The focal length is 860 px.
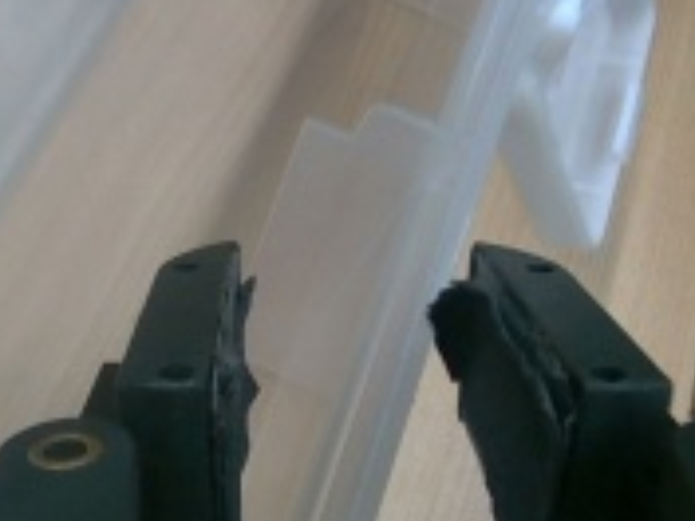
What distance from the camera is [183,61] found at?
0.751 feet

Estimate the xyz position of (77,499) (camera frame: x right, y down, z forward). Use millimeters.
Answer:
(-22, 19, 66)

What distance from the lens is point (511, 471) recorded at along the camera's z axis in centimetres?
9.3

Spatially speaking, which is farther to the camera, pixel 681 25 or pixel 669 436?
pixel 681 25

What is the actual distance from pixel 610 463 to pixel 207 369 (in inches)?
1.55

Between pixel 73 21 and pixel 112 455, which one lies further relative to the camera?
pixel 73 21

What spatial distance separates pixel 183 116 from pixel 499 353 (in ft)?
0.478

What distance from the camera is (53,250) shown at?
0.647 feet

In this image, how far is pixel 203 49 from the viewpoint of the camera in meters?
0.232

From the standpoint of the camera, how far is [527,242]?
0.232 meters

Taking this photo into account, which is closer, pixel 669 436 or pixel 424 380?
pixel 669 436

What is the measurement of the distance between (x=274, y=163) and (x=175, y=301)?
0.423 ft

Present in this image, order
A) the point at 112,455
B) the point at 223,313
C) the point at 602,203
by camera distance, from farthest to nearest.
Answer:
the point at 602,203, the point at 223,313, the point at 112,455

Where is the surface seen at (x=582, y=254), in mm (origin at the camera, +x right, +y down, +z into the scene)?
(63, -1, 235)

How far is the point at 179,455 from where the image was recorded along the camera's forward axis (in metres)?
0.080

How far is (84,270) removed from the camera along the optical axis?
19.7cm

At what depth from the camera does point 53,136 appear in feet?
0.688

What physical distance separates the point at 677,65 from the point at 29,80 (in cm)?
19.1

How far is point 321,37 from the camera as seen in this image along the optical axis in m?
0.244

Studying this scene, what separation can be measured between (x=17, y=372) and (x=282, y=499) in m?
0.065

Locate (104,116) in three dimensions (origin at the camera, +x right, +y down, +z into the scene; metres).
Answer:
(-0.061, -0.036, 0.216)

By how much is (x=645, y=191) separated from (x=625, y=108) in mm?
72

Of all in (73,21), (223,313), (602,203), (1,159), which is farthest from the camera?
(73,21)
